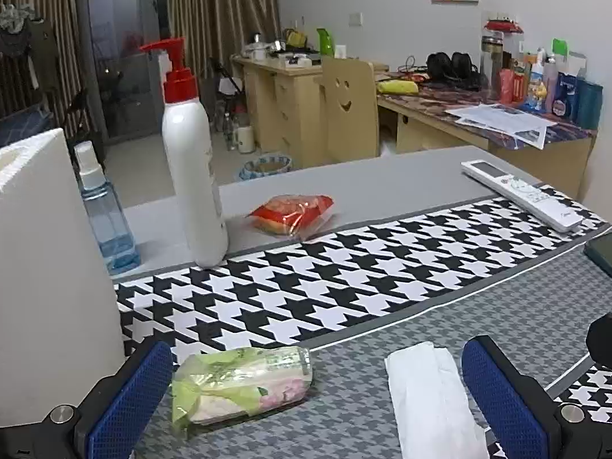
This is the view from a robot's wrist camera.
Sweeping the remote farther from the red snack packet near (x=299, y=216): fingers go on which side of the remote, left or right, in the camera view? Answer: Left.
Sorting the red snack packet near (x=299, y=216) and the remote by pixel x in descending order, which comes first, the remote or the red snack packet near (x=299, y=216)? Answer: The remote.
